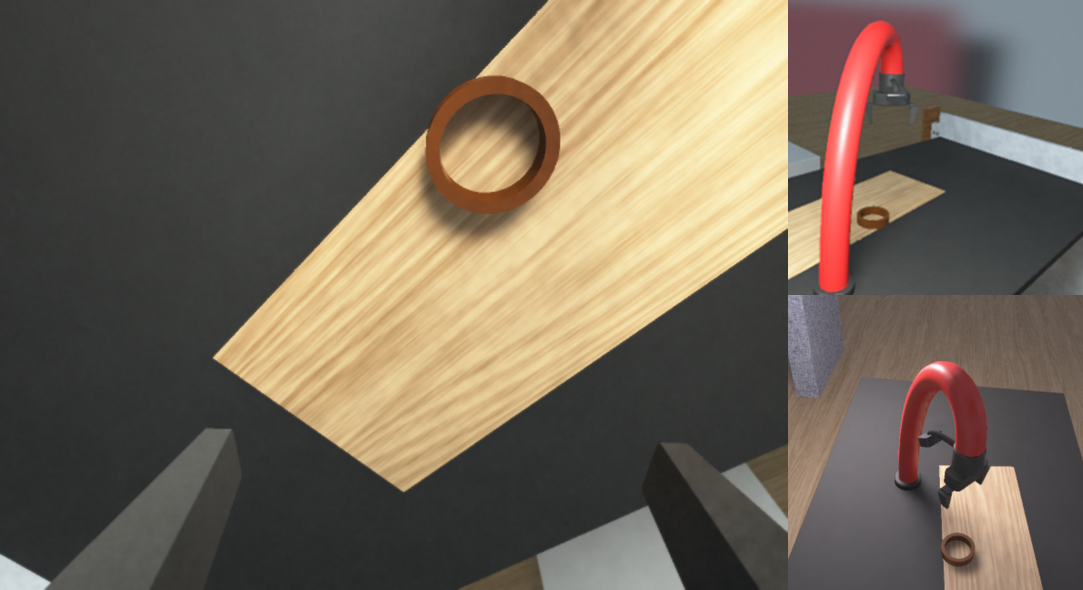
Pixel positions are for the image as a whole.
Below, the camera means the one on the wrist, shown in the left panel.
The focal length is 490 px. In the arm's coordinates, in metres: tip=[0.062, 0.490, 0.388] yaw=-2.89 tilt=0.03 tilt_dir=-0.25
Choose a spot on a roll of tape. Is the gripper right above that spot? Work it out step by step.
Roll of tape: at (531, 176)
Where the gripper would land: (431, 173)
Error right in the picture ≈ 0.075 m
Error up in the picture ≈ 0.003 m
Picture right, in the arm's axes = (cos(yaw), sin(yaw)) = (cos(-2.89), sin(-2.89)) = (-0.969, -0.249)
Picture up, in the arm's axes = (-sin(yaw), cos(yaw)) = (0.249, -0.969)
Move = error right × picture right + error up × picture up = 0.075 × (-0.969, -0.249) + 0.003 × (0.249, -0.969) = (-0.072, -0.022) m
Target = tip + move = (0.062, 0.490) + (-0.072, -0.022) = (-0.010, 0.468) m
Distance to move = √((-0.072)² + (-0.022)²) = 0.075 m
Lined up (within 0.02 m)? 0.075 ≥ 0.02, so no
